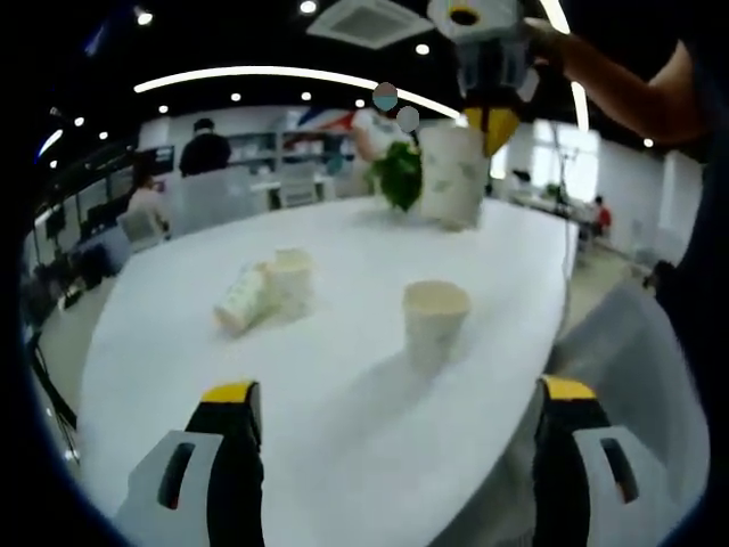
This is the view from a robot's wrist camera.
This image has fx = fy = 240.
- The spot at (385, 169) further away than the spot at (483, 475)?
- yes
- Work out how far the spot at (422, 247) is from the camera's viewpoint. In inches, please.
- about 25.6 inches
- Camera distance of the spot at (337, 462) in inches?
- about 6.5 inches
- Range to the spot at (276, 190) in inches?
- about 101.2 inches
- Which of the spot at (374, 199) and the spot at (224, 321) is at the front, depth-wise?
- the spot at (224, 321)
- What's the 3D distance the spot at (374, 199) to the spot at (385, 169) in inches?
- about 23.6 inches
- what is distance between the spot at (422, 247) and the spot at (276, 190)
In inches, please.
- about 102.4 inches
